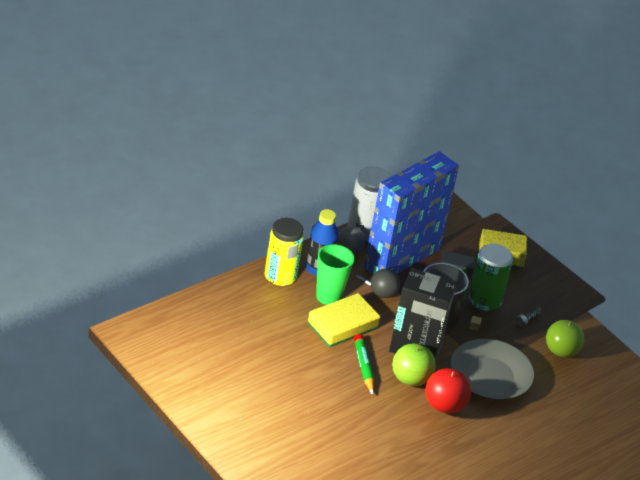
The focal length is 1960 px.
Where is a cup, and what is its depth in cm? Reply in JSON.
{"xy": [333, 272], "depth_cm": 365.5}
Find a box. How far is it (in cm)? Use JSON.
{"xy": [411, 214], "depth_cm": 371.8}
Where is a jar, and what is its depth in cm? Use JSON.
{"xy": [284, 251], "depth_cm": 368.1}
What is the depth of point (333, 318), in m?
3.650
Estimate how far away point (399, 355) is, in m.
3.557
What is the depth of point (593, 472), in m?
3.483
